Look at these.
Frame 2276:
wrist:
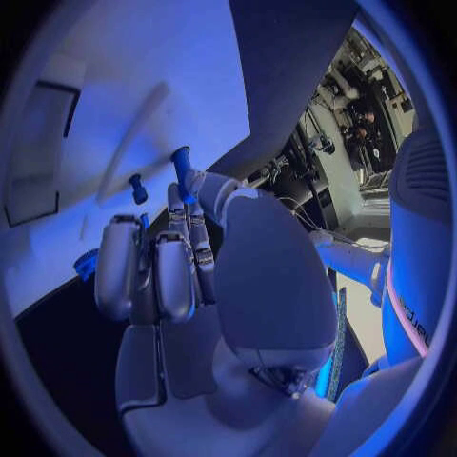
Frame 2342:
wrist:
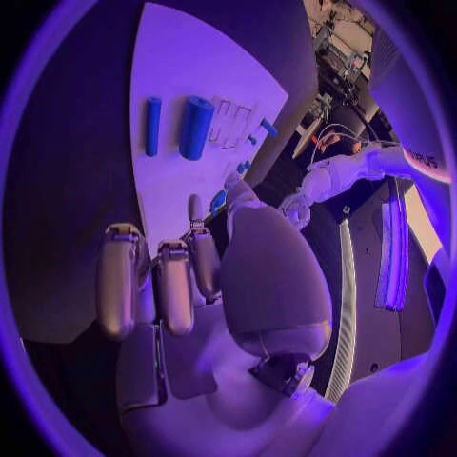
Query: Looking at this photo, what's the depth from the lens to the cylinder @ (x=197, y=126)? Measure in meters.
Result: 0.124 m.
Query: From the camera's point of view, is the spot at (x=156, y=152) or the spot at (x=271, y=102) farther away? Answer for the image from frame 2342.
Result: The spot at (x=271, y=102).
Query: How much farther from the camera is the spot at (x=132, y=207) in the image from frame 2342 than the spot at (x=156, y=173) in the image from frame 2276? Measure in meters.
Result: 0.045 m.
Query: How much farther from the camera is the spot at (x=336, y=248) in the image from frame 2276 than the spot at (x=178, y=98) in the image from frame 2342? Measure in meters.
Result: 0.252 m.
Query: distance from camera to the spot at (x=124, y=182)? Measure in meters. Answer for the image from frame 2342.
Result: 0.128 m.
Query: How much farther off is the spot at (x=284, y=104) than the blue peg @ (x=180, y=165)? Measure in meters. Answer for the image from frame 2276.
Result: 0.045 m.
